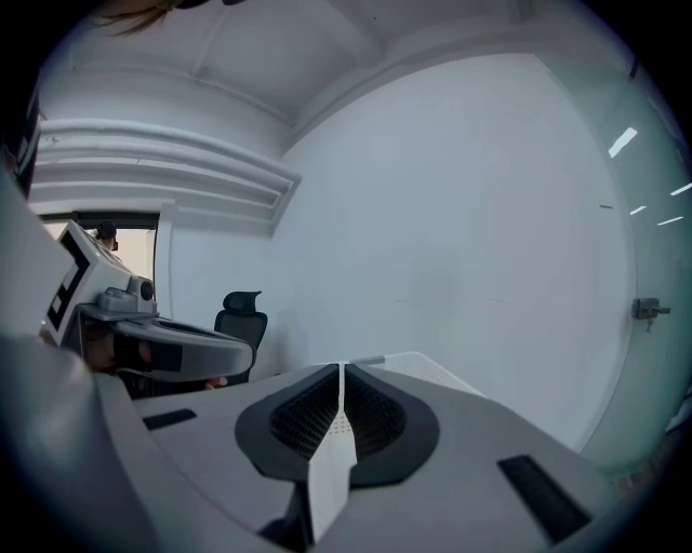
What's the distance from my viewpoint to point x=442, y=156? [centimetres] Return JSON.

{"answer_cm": 60.4}

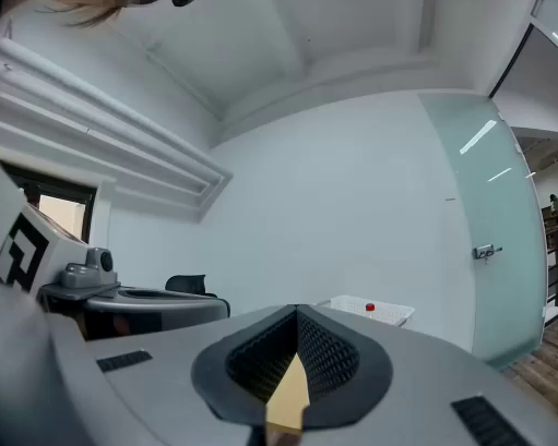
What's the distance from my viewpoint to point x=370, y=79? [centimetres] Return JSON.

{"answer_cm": 134.1}

